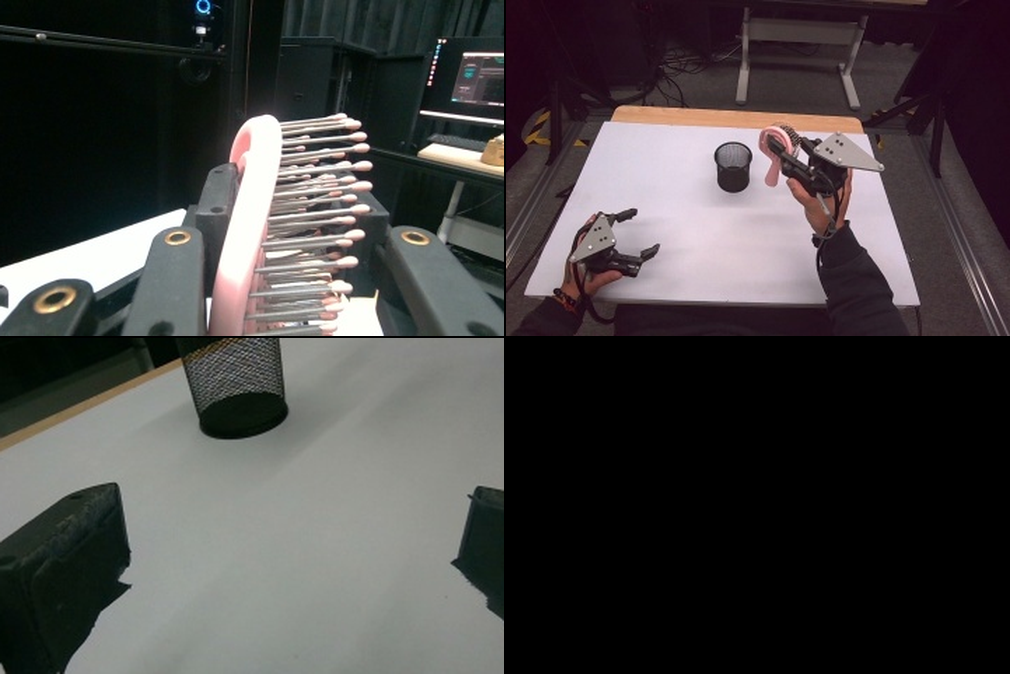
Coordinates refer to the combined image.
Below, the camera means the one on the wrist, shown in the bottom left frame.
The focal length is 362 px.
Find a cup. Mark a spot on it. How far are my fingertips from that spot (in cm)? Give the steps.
Where the fingertips would meet: pixel (284, 498), depth ~ 10.8 cm
Cup: pixel (236, 371), depth ~ 28.4 cm
Ahead = object depth - fingertip depth = 28.4 - 10.8 = 17.6 cm
Right of the fingertips ~ -2.9 cm
Down from the fingertips ~ -10.8 cm
Distance = sqrt(ahead**2 + right**2 + down**2) = sqrt(17.6**2 + (-2.9)**2 + (-10.8)**2) = 20.9 cm
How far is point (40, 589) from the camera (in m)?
0.062
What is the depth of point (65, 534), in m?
0.070
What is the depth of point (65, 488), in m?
0.290
